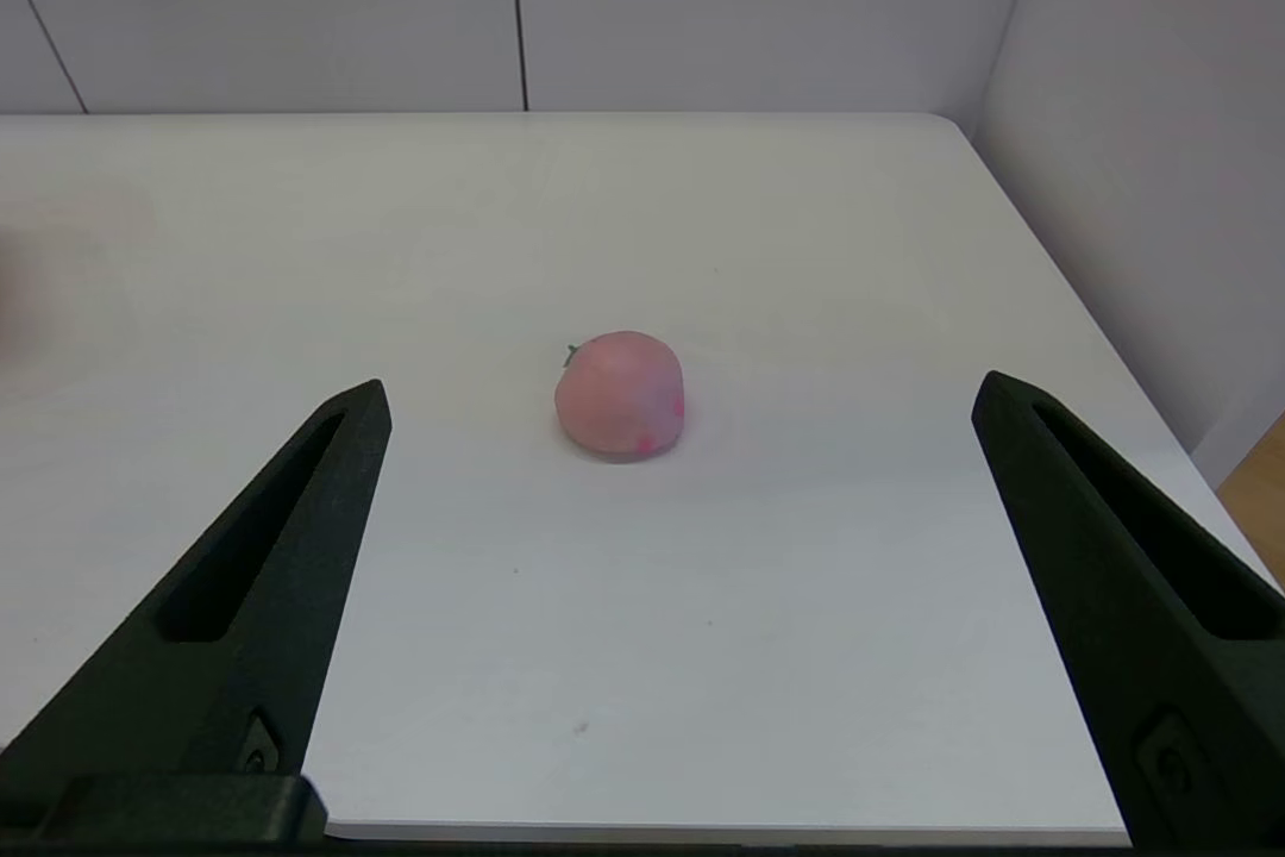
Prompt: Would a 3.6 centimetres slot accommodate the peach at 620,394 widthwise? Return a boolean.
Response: False

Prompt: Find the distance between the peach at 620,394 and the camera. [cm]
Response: 34.0

